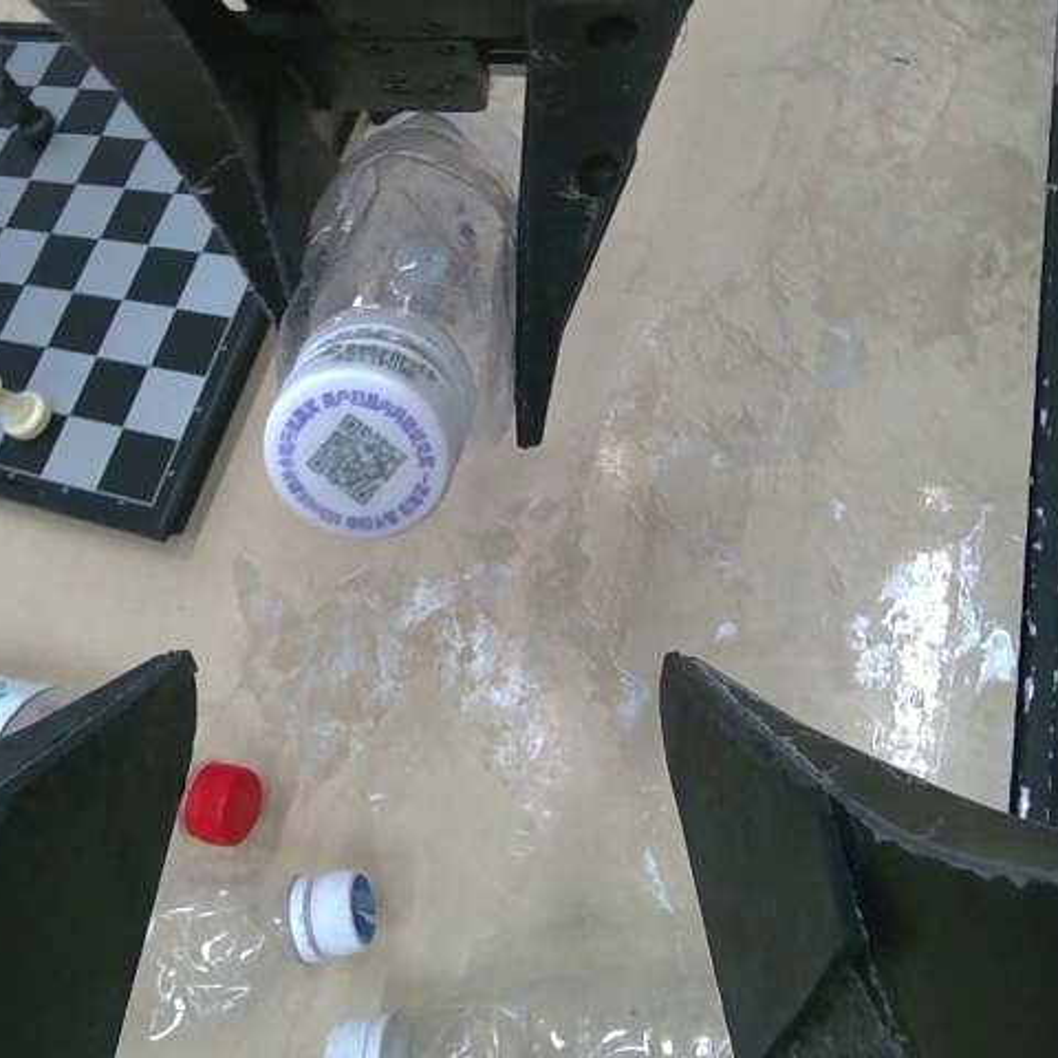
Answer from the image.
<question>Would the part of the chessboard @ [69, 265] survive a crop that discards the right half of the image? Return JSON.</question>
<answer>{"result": "yes"}</answer>
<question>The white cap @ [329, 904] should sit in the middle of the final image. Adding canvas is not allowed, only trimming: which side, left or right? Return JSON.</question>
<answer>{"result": "right"}</answer>
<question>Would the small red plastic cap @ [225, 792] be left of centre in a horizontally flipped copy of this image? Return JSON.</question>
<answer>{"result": "no"}</answer>
